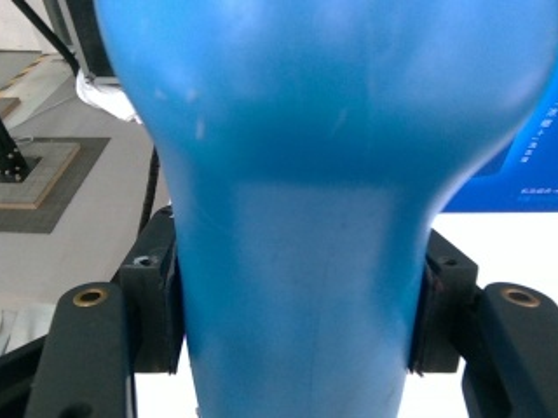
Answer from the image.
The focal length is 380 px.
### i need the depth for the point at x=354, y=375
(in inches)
The depth is 2.9 inches.

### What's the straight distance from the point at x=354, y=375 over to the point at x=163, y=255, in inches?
roughly 1.7 inches

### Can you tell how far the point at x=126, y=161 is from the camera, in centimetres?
I'd estimate 154.2 centimetres.

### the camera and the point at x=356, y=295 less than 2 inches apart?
No

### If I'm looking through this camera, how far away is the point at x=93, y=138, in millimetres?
I'd say 1669 millimetres.

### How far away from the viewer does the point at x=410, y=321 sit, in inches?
That's 3.0 inches.

